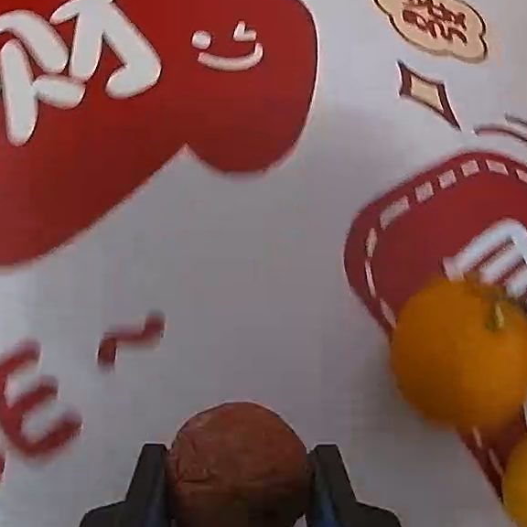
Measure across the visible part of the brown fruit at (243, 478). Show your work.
True span ≈ 2.8 cm
Opposite edges: (171, 492), (310, 466)
Apparent span = √((310 - 171)² + (492 - 466)²) = 141 px
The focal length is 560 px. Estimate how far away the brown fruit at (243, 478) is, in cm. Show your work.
Depth = focal length · true span / apparent span = 560 · 2.8 / 141 = 11.1 cm
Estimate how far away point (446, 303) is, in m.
0.126
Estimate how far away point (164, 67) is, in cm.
18.8
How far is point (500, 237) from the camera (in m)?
0.167
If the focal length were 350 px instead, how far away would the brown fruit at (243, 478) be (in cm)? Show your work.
Depth = focal length · true span / apparent span = 350 · 2.8 / 141 = 7.0 cm
